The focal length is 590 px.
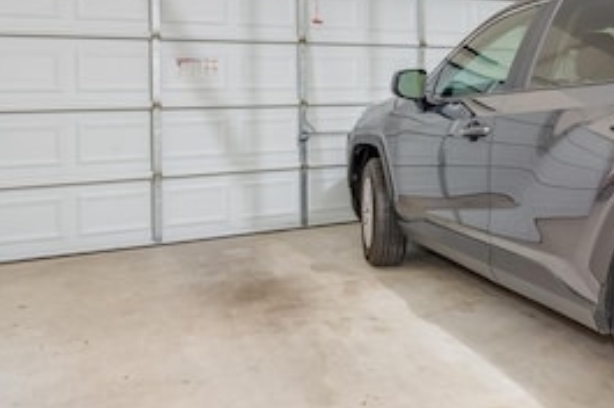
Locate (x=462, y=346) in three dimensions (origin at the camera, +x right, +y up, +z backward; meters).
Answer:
(0.77, -0.65, -2.90)

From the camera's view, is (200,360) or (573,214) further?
(200,360)

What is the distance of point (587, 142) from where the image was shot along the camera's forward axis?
6.49ft

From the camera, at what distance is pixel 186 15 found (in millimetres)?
4990

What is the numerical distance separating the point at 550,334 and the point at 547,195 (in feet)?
3.39

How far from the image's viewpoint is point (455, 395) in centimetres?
249

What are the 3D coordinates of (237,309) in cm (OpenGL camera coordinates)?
(-34, -55, -361)

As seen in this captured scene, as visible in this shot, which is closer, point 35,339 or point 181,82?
point 35,339

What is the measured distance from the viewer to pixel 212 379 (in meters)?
2.81

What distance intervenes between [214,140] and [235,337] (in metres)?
2.43

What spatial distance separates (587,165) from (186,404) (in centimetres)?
181

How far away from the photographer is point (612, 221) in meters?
1.89

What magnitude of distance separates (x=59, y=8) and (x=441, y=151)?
3351mm

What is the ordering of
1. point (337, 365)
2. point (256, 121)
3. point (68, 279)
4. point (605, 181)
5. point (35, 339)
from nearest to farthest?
1. point (605, 181)
2. point (337, 365)
3. point (35, 339)
4. point (68, 279)
5. point (256, 121)

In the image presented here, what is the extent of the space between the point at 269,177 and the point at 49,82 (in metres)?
1.90

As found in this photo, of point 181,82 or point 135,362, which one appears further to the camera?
point 181,82

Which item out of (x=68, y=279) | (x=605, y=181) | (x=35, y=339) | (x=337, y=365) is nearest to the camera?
(x=605, y=181)

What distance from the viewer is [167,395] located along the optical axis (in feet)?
8.89

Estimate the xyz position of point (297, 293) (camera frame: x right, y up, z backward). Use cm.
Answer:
(-1, -50, -380)

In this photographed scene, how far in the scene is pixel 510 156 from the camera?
2.45 m

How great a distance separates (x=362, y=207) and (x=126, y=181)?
6.62 ft

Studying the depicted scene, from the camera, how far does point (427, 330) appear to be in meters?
3.11

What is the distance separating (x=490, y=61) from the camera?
284cm
